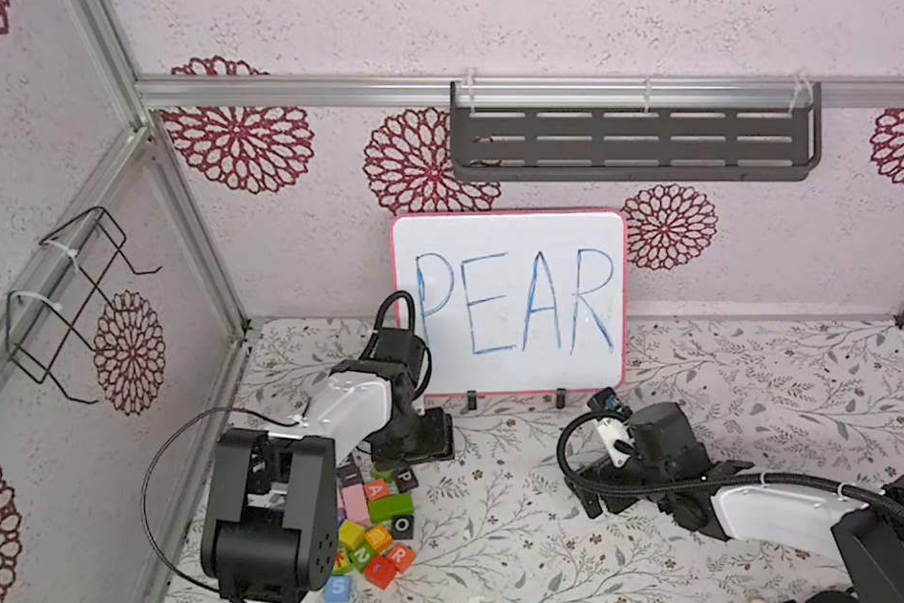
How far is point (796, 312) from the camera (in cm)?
128.1
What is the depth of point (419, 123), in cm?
100.2
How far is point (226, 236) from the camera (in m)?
1.148
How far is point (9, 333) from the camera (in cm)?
70.6
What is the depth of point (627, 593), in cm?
92.5
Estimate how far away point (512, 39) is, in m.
0.912
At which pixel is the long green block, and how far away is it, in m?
(382, 510), 0.995 m
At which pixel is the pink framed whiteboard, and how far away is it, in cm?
(502, 304), 107.0 cm
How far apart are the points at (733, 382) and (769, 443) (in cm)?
12.7
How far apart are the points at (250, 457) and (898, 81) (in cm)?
92.9
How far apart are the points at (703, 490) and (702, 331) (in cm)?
56.3
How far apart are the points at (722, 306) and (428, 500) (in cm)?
63.4
